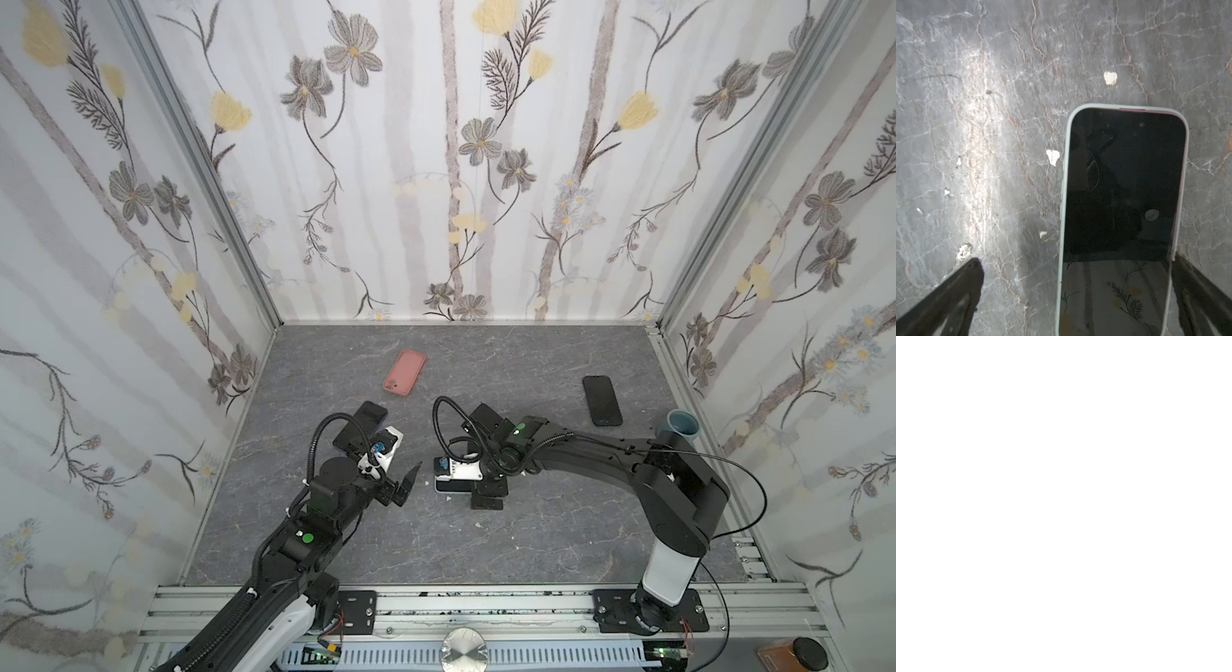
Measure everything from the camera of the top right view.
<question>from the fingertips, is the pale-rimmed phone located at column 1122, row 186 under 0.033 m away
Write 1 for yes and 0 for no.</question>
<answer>0</answer>
